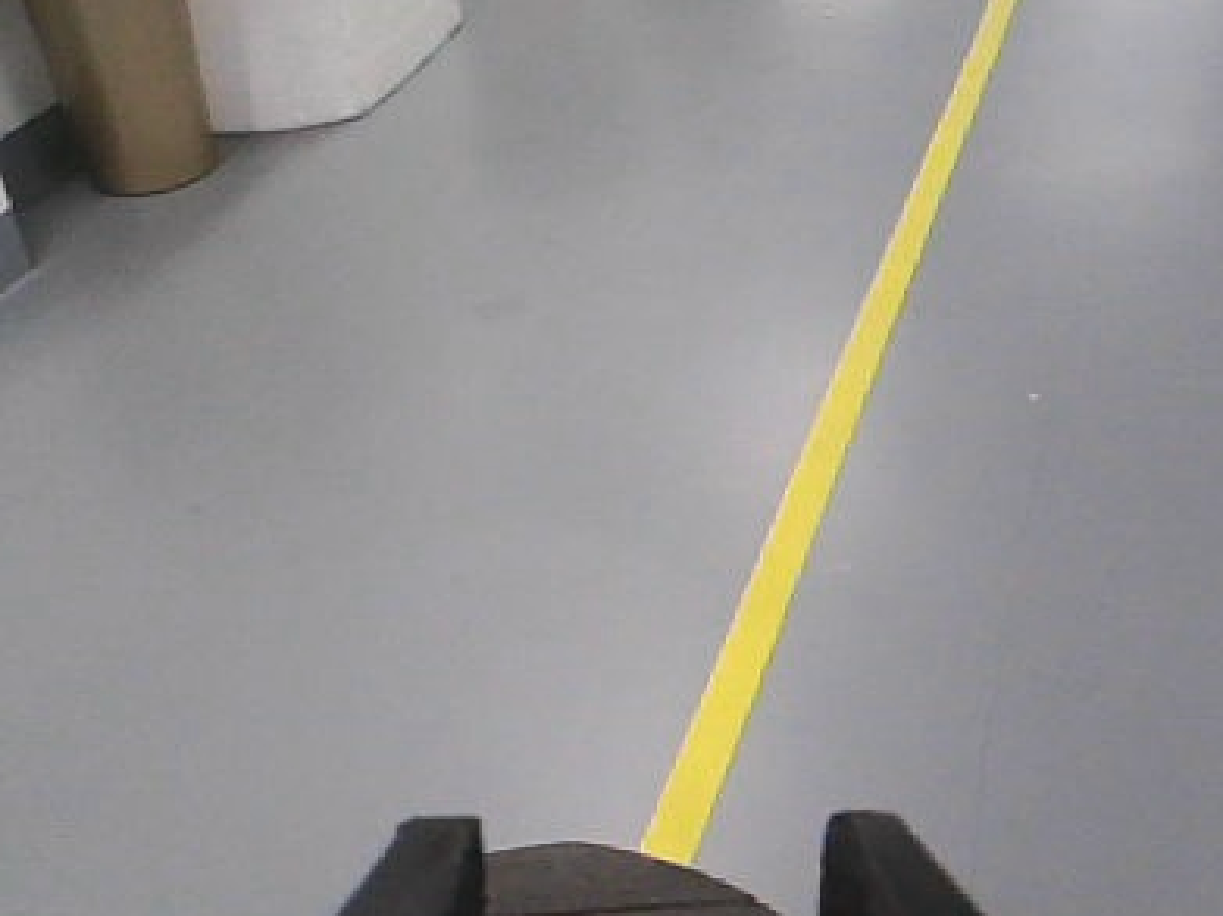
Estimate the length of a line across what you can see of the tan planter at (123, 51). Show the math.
Physical span ≈ 25.0 cm
Edge pixels: (52, 69), (192, 34)
Span in the image = √((192 - 52)² + (69 - 34)²) = 144 px
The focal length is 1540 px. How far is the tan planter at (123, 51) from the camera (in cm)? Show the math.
Distance from the camera = focal length × physical span / span in the image = 1540 × 25.0 / 144 = 267.4 cm
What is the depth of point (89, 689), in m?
1.745
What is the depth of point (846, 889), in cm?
11.7
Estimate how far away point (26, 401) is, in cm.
230.7
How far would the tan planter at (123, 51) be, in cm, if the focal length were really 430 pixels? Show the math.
Distance from the camera = focal length × physical span / span in the image = 430 × 25.0 / 144 = 74.7 cm
